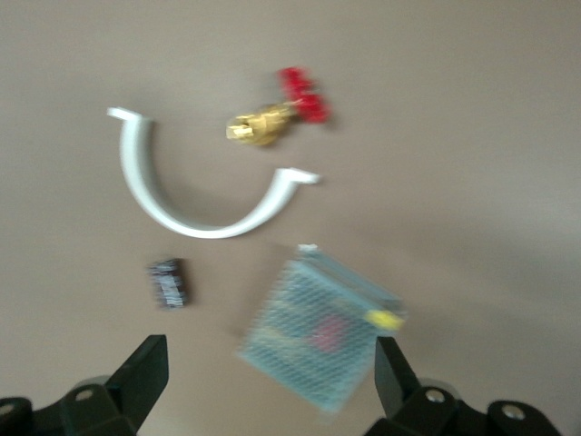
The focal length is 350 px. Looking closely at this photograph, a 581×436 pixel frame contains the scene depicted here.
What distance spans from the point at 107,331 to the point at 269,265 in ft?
0.69

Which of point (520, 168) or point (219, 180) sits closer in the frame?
point (520, 168)

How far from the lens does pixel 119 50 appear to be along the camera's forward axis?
0.34 metres

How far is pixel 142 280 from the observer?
1.226ft

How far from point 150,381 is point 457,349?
28.5 cm

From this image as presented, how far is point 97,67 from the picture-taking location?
344 mm

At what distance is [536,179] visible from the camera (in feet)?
0.94

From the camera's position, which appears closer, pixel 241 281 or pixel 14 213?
pixel 241 281

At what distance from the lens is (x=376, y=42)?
29.3 centimetres

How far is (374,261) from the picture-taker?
0.32 m

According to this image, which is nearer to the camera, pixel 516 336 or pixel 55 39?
pixel 516 336

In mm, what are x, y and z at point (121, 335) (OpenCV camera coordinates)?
(-193, 127, 391)

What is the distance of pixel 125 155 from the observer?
0.33 meters

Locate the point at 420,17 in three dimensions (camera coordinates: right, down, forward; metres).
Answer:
(0.104, -0.166, 0.284)

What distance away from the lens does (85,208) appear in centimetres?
37.3

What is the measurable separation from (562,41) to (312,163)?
0.21m

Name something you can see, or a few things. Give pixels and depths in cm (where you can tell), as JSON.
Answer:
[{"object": "grey mesh box", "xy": [322, 331]}, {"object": "brass valve", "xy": [272, 113], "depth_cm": 29.1}]

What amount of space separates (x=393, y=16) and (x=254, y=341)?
309 mm
